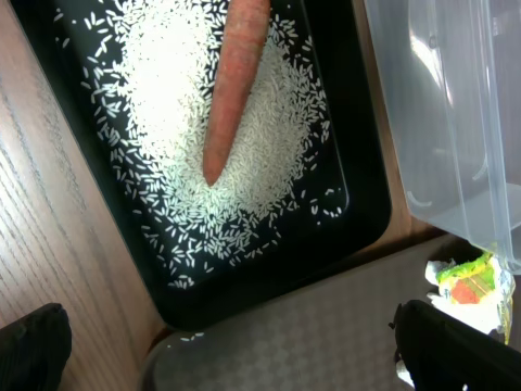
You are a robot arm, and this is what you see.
(1) For the TCP to reach the carrot, what translation is needed in the TCP frame?
[a] right 0 cm, up 4 cm, forward 17 cm
[b] right 0 cm, down 4 cm, forward 17 cm
Solution: a
(2) Along the gripper's pointing direction, would the black tray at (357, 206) lie beyond a 10 cm advance?
[a] No
[b] Yes
Solution: b
(3) Lateral offset direction of the black tray relative to the TCP: left or right?
[a] right
[b] left
Solution: a
